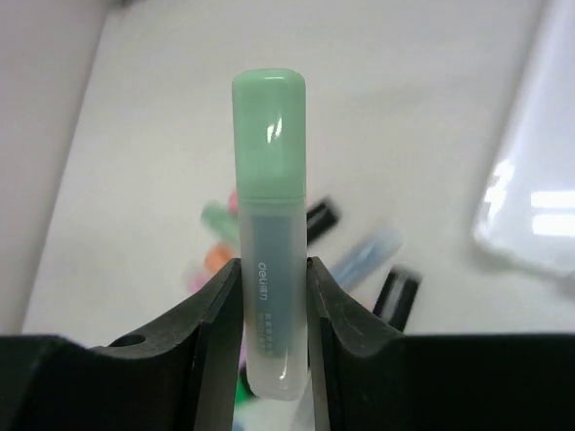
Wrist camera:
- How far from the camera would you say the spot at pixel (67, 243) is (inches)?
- ~22in.
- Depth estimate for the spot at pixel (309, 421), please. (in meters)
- ~0.30m.
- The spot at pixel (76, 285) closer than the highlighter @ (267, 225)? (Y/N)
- N.
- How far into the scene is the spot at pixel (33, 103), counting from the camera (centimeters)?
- ~58cm.
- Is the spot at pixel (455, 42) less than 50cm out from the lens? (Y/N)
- Y.
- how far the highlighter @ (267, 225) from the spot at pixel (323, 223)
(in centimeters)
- ~21cm.
